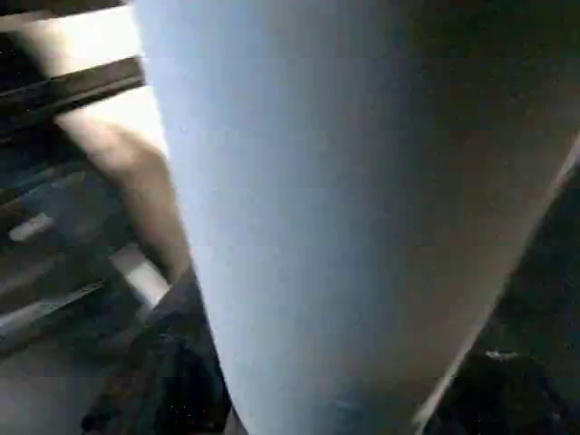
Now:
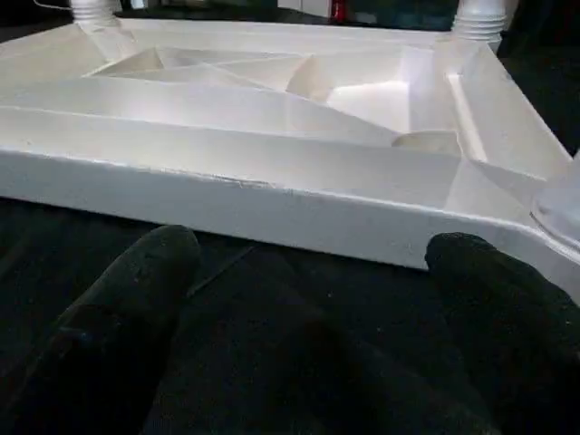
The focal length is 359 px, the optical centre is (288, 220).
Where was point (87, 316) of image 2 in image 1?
on the gripper
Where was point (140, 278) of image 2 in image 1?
on the gripper
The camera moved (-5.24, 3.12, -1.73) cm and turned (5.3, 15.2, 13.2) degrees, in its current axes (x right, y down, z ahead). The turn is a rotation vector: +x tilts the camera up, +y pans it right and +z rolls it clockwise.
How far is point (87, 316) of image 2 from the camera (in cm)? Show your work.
In image 1: it moves with the camera, so can't triangulate
Depth by eye ≈ 6.4 cm
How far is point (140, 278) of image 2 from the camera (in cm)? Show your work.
In image 1: it moves with the camera, so can't triangulate
Depth by eye ≈ 7.4 cm
